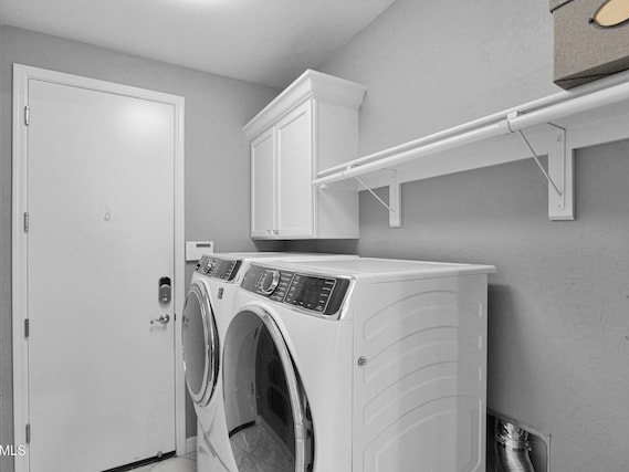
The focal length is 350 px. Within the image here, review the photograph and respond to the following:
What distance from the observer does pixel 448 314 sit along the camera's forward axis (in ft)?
3.69

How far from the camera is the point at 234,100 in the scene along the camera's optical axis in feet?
8.46

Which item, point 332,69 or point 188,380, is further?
point 332,69

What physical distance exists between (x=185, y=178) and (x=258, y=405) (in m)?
1.66

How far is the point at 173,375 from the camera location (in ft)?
7.51

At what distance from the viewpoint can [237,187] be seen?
2588mm

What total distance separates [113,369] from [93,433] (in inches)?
15.0

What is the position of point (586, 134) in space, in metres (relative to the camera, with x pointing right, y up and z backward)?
(0.77, 0.29, -1.03)

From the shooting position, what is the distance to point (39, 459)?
1.91m

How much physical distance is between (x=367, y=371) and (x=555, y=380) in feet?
2.18

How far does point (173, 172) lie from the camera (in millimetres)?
2321

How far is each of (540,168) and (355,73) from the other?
49.0 inches

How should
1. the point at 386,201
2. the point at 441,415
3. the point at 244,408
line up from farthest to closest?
the point at 386,201 → the point at 244,408 → the point at 441,415

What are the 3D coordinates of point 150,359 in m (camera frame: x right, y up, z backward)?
(-1.06, -0.80, -2.22)

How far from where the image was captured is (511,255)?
126 cm

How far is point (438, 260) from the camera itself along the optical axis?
1.52 meters

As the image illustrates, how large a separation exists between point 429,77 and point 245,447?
1711mm

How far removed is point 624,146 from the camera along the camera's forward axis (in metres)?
0.99

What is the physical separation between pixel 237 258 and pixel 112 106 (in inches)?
54.1

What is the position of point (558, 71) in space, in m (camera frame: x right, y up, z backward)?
(0.55, 0.37, -0.81)

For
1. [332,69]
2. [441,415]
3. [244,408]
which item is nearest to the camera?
[441,415]

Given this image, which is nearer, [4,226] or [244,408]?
[244,408]

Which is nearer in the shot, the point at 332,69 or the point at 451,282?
the point at 451,282
